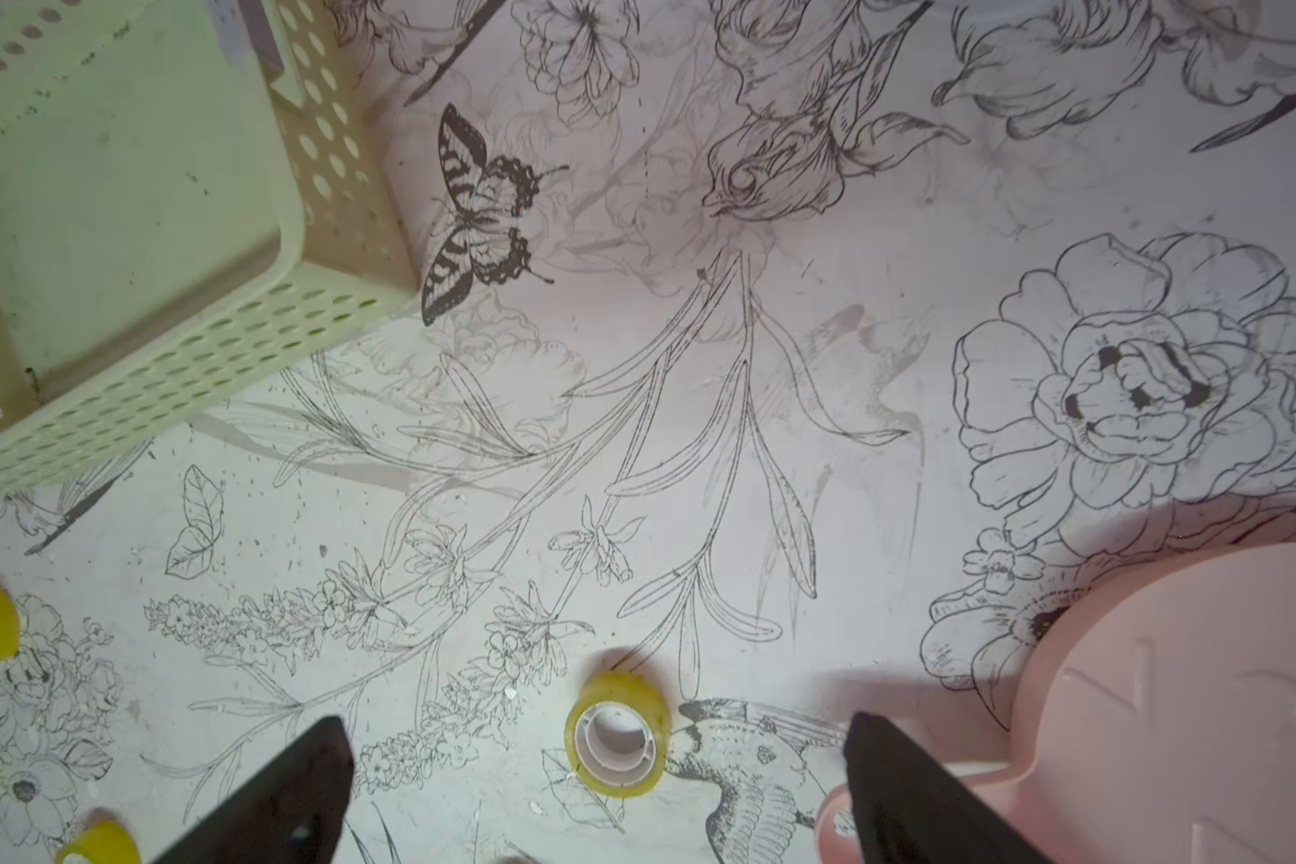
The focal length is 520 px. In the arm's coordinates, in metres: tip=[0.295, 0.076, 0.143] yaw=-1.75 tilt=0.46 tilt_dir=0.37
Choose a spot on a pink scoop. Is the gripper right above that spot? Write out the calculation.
Pink scoop: at (1176, 781)
Spot straight below the gripper: (683, 556)
Gap right in the image: about 0.176 m
Gap up in the image: about -0.064 m
Image right, in the arm's axes = (cos(yaw), sin(yaw)) = (cos(-1.75), sin(-1.75)) = (-0.178, -0.984)
Image up, in the arm's axes = (-sin(yaw), cos(yaw)) = (0.984, -0.178)
Move = gap right * image right + gap up * image up = 0.176 * (-0.178, -0.984) + (-0.064) * (0.984, -0.178) = (-0.094, -0.162) m
Target = tip + move = (0.295, 0.076) + (-0.094, -0.162) = (0.201, -0.086) m
Length of the move = sqrt((-0.094)^2 + (-0.162)^2) = 0.187 m
Lined up (within 0.02 m)? 0.187 >= 0.02, so no
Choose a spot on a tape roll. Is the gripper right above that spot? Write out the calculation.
Tape roll: at (616, 736)
Spot straight below the gripper: (683, 556)
Gap right in the image: about -0.030 m
Gap up in the image: about -0.081 m
Image right, in the arm's axes = (cos(yaw), sin(yaw)) = (cos(-1.75), sin(-1.75)) = (-0.178, -0.984)
Image up, in the arm's axes = (-sin(yaw), cos(yaw)) = (0.984, -0.178)
Move = gap right * image right + gap up * image up = -0.030 * (-0.178, -0.984) + (-0.081) * (0.984, -0.178) = (-0.074, 0.044) m
Target = tip + move = (0.295, 0.076) + (-0.074, 0.044) = (0.221, 0.120) m
Length of the move = sqrt((-0.074)^2 + 0.044^2) = 0.086 m
Lined up (within 0.02 m)? 0.086 >= 0.02, so no
